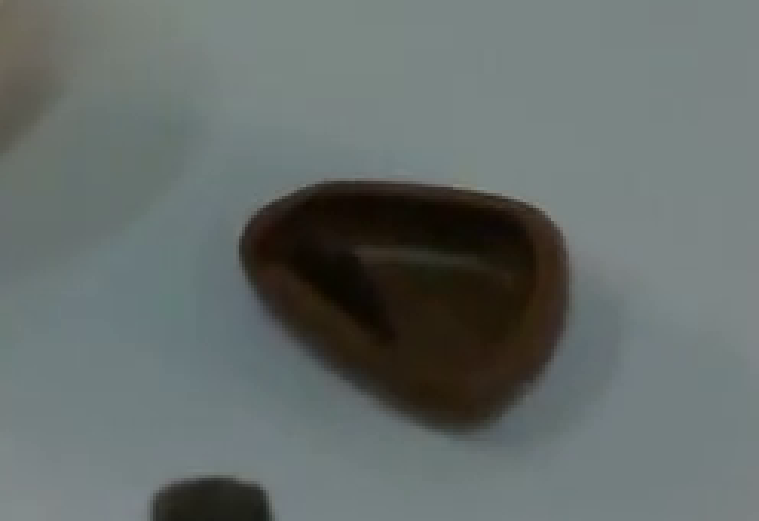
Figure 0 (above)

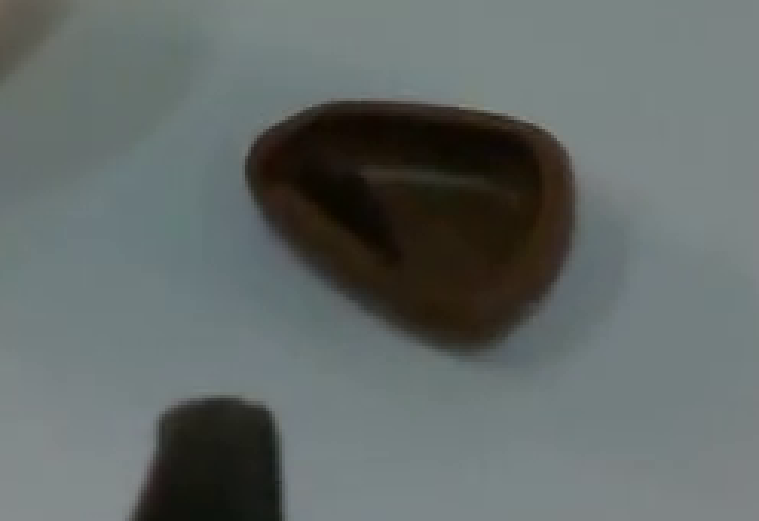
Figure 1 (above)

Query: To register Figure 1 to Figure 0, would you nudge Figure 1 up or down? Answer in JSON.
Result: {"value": "down"}
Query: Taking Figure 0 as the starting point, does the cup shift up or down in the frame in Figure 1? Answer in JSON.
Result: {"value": "up"}
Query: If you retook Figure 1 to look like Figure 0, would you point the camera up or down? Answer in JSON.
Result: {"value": "up"}
